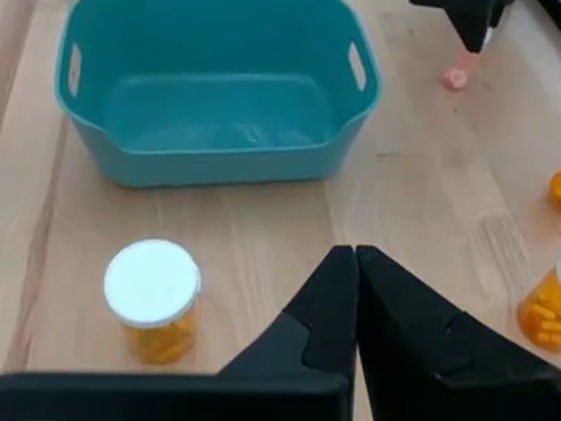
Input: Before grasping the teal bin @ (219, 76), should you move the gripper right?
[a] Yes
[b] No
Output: b
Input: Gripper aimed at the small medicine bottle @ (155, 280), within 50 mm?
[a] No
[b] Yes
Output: a
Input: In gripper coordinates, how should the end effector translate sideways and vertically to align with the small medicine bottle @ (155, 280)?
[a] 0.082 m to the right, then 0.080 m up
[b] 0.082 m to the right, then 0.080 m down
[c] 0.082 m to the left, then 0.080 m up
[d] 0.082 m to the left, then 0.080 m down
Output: d
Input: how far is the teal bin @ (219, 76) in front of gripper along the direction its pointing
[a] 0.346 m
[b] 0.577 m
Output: a
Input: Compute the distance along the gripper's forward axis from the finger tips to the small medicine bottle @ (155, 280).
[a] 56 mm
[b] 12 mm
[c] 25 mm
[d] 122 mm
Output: d
